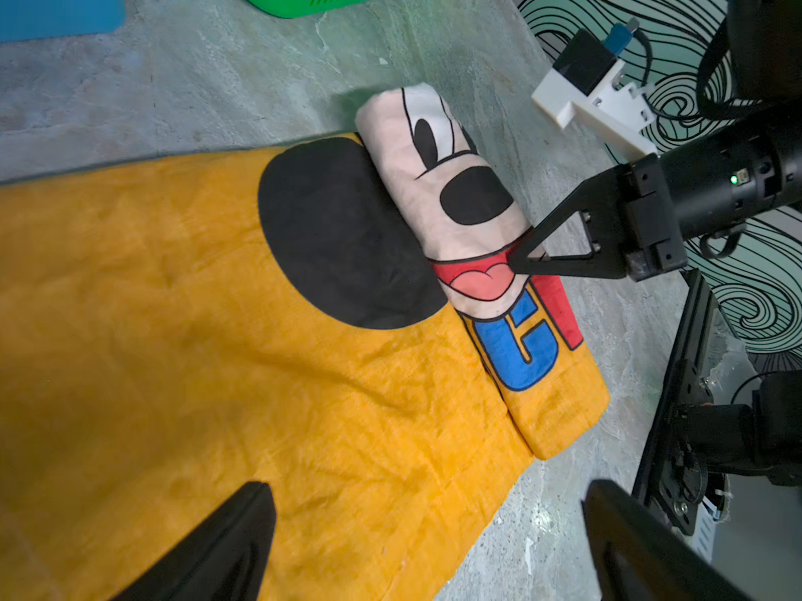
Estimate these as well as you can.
How far left or right should I steer the arm to line up with the pillowcase at [162, 311] in millimetres? Just the number. Count left as positive.
+136
For the gripper to line up with the pillowcase at [162, 311], what vertical move in the gripper's frame is needed in millimetres? Just the number. Positive means down.
-7
Give the along-axis distance from the fingertip plane to the pillowcase at [162, 311]. Give it in millimetres. Just the number.
88
